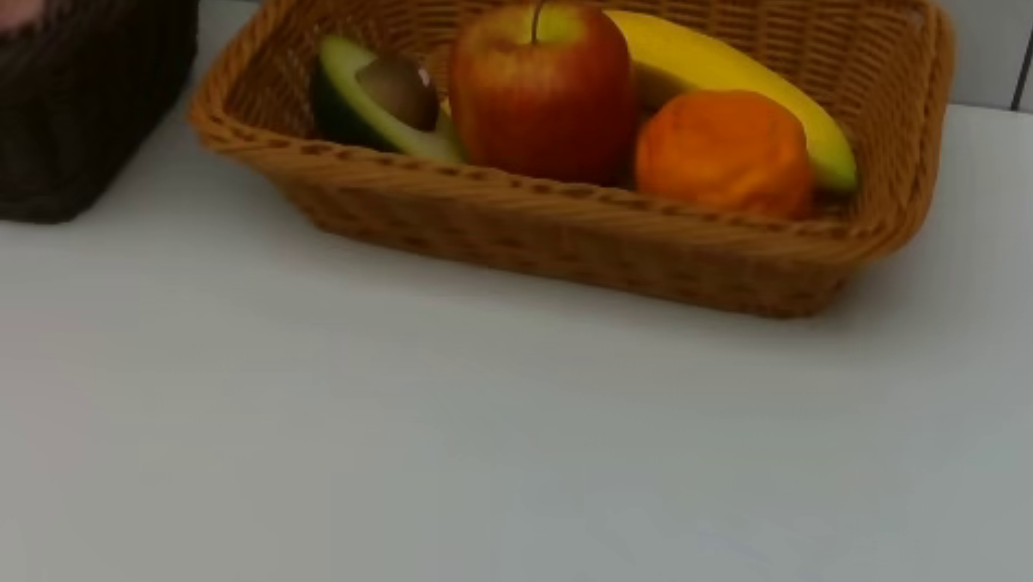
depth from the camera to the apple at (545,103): 527 millimetres
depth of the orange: 525 millimetres
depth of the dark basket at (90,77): 535 millimetres
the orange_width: 70 millimetres
